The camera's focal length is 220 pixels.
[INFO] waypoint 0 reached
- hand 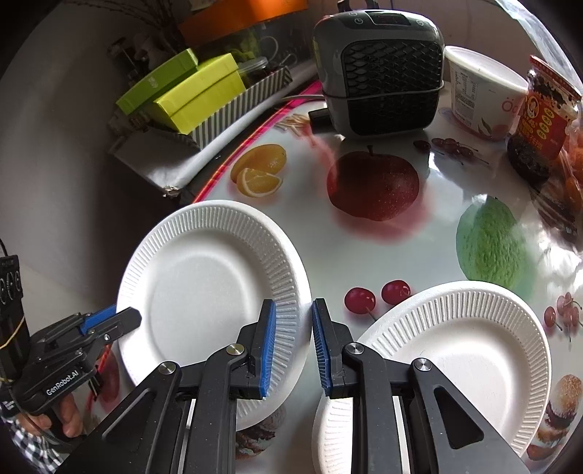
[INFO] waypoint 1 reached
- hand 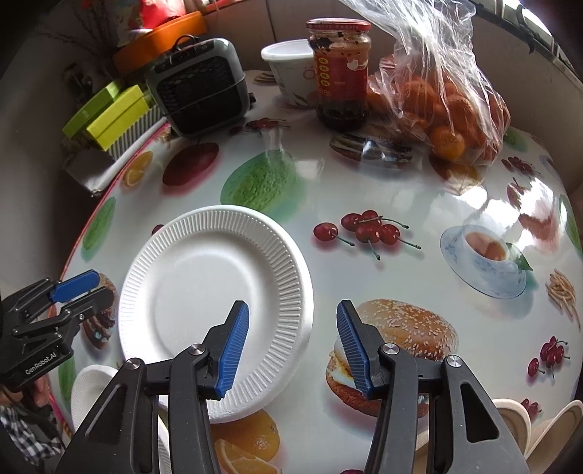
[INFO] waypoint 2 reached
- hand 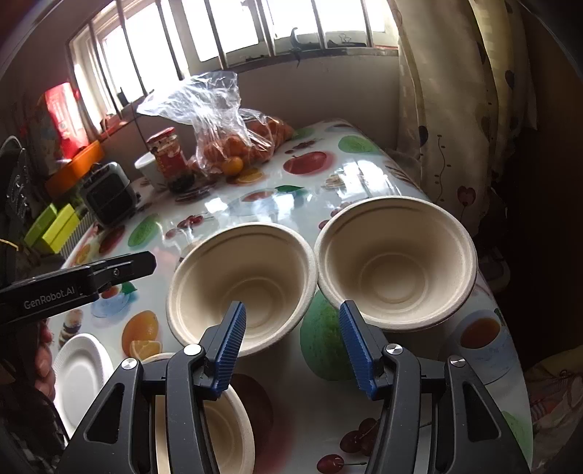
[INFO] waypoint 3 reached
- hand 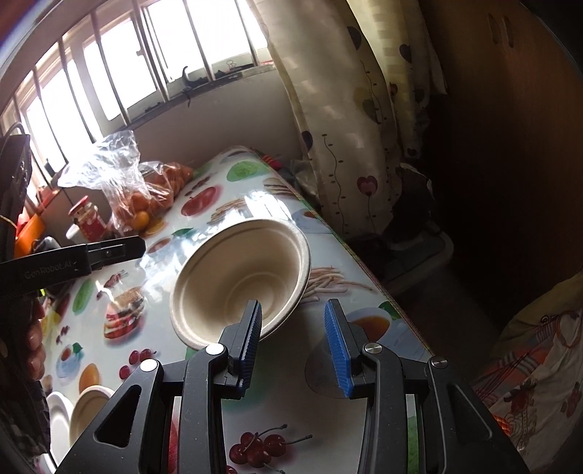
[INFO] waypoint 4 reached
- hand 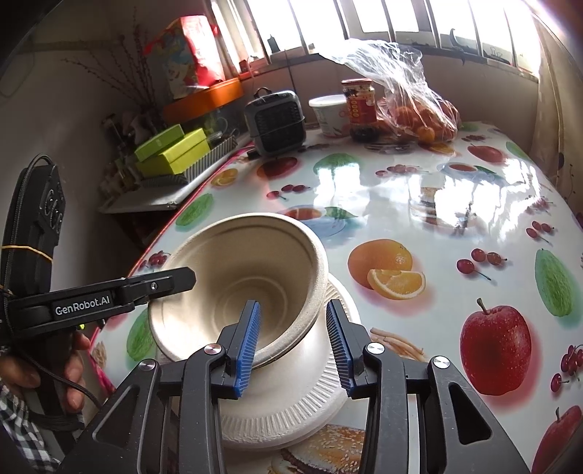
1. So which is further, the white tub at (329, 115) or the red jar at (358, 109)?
The white tub.
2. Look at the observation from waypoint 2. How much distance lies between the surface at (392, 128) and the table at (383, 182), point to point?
Estimated: 43.5 cm.
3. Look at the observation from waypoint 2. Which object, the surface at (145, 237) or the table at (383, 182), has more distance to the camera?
The surface at (145, 237) is farther.
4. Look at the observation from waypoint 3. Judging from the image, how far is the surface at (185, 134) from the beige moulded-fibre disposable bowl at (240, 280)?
I'd say 53.6 cm.
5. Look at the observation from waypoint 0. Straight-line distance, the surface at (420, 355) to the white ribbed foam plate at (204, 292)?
Approximately 15.4 cm.
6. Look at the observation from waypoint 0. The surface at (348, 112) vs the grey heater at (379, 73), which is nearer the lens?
It looks like the grey heater at (379, 73) is nearer.
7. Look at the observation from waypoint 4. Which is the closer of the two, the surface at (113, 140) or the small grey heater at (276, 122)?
The closer one is the small grey heater at (276, 122).
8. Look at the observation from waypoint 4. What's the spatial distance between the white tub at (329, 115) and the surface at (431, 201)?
Roughly 31.0 cm.
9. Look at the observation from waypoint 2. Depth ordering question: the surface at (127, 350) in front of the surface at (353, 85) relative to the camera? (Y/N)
Y.
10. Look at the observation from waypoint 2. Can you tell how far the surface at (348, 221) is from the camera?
Estimated at 19.9 cm.
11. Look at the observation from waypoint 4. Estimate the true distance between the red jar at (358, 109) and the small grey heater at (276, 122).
Close to 16.6 cm.
